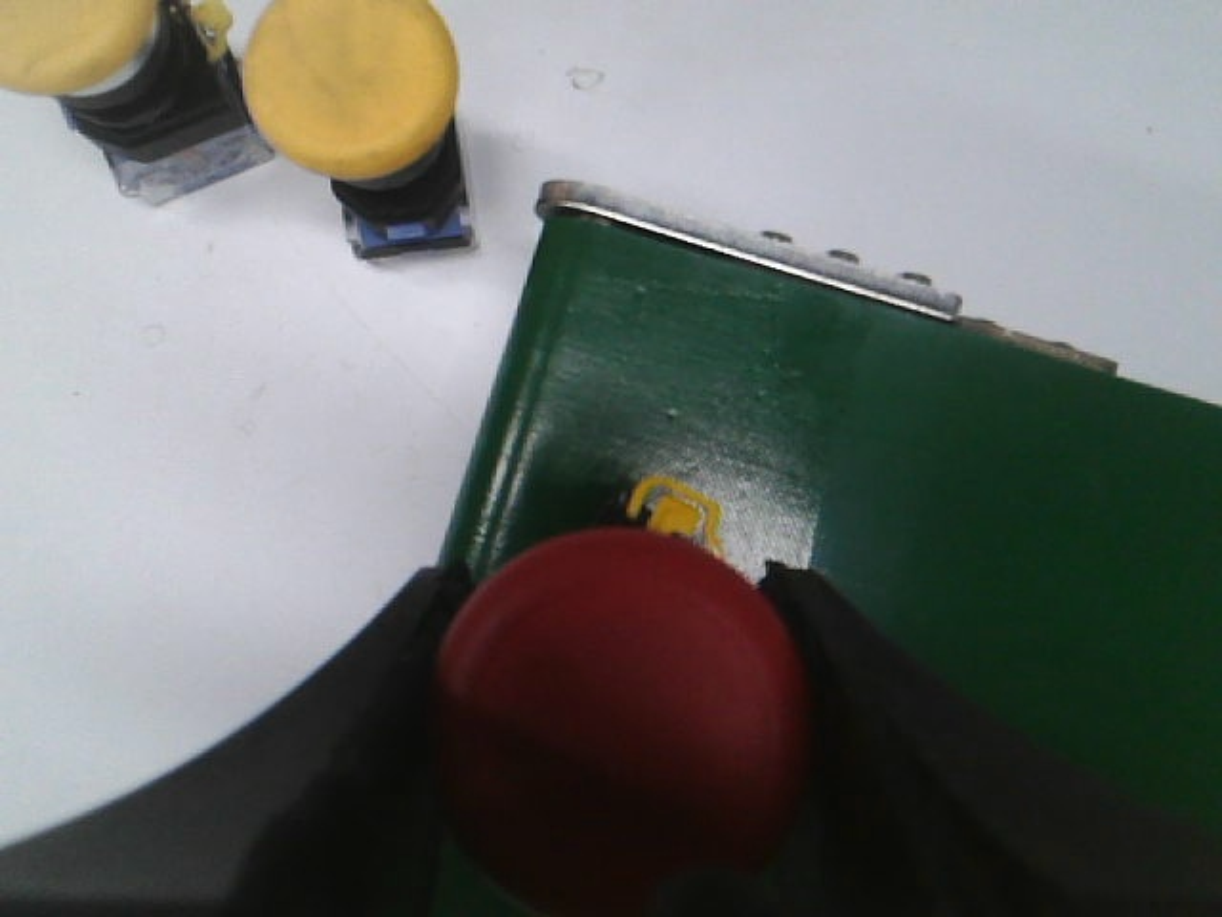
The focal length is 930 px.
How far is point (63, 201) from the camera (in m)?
0.24
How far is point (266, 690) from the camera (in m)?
0.23
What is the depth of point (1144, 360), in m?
0.25
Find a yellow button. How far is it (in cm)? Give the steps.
Pixel: (350, 77)
Edge pixels: (247, 90), (455, 90)
Span in the image = 455 − 247 = 208 px
Actual span ≈ 3.7 cm
Depth = focal length × actual span ÷ span in the image = 930 × 3.7 ÷ 208 = 16.5 cm
